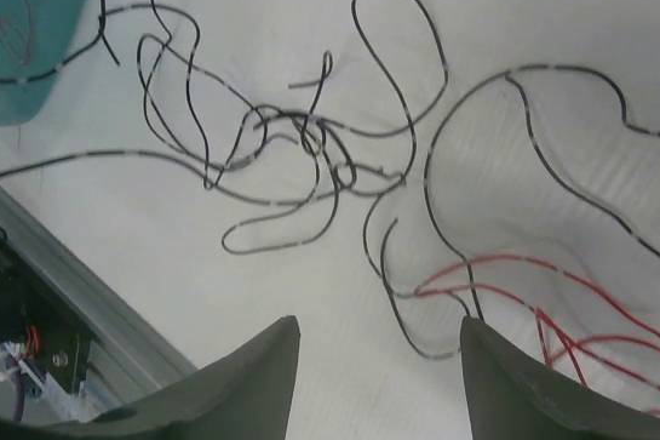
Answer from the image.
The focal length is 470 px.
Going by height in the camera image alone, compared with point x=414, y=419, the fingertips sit higher.
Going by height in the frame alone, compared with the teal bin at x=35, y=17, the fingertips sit lower.
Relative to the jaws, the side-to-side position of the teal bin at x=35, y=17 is 242 mm to the left.
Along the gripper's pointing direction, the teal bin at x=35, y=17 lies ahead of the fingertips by 264 mm.
